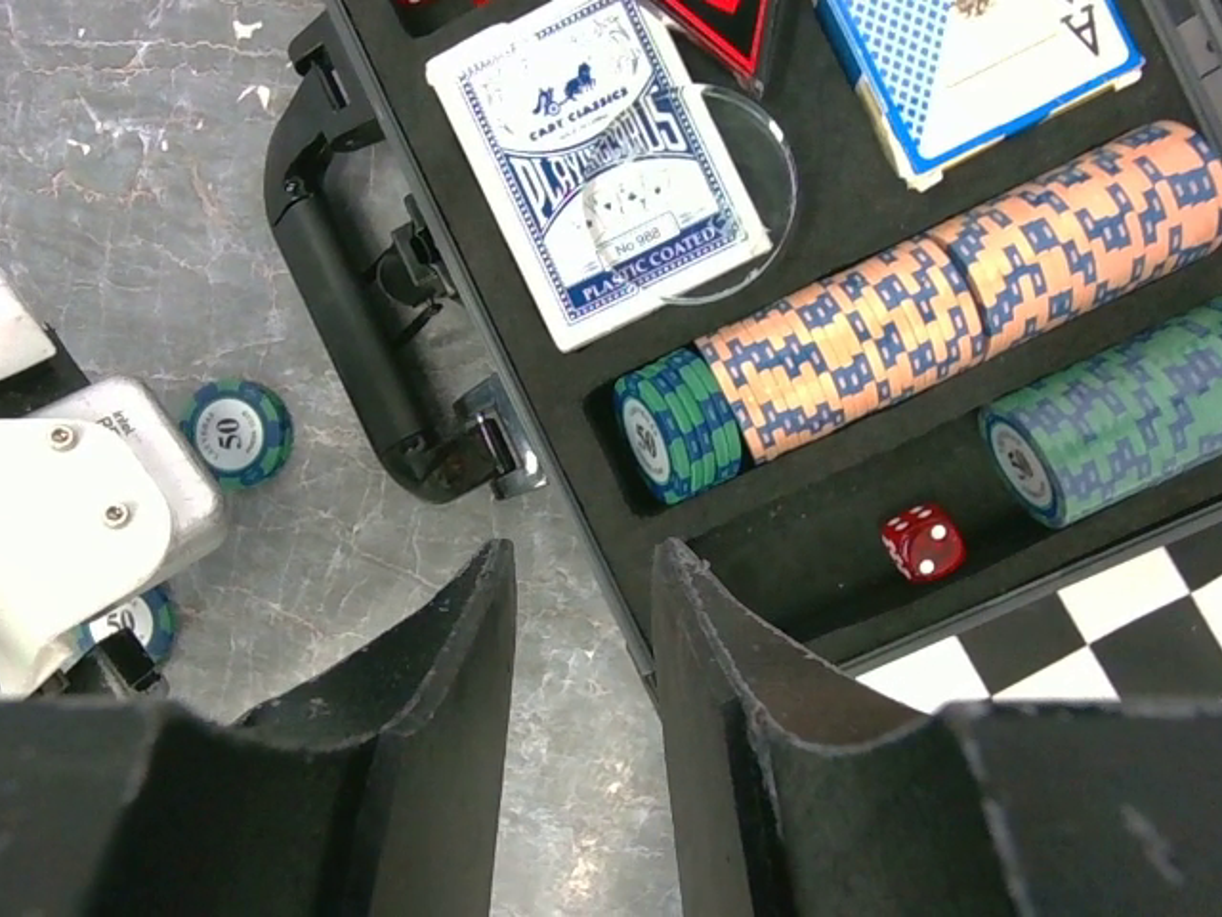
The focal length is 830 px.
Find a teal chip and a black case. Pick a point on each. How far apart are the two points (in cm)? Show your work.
Teal chip: at (239, 419), depth ≈ 30.1 cm
Black case: at (778, 526), depth ≈ 25.8 cm
Offset in the image plane ≈ 19.0 cm
Depth offset = 30.1 − 25.8 = 4.3 cm
Straight-line distance = √(offset in the image plane² + depth offset²) = √(19.0² + 4.3²) = 19.5 cm
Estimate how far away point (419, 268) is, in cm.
24.4
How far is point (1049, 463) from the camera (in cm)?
21.4
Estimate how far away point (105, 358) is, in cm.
31.1
